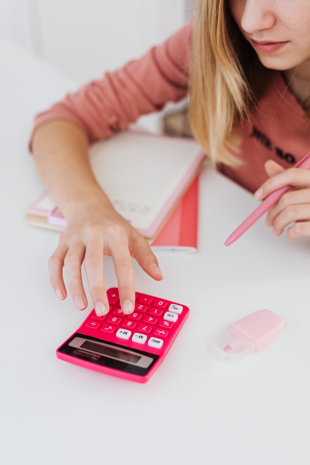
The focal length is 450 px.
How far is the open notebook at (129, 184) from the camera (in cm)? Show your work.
Edges: (27, 218), (203, 153)
True span ≈ 29.1 cm
Apparent span = √((203 − 27)² + (218 − 153)²) = 188 px
Distance from the camera = focal length × true span ÷ apparent span = 450 × 29.1 ÷ 188 = 69.7 cm
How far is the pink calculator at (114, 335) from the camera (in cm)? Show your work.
Edges: (57, 356), (188, 309)
True span ≈ 13.4 cm
Apparent span = √((188 − 57)² + (356 − 309)²) = 139 px
Distance from the camera = focal length × true span ÷ apparent span = 450 × 13.4 ÷ 139 = 43.4 cm
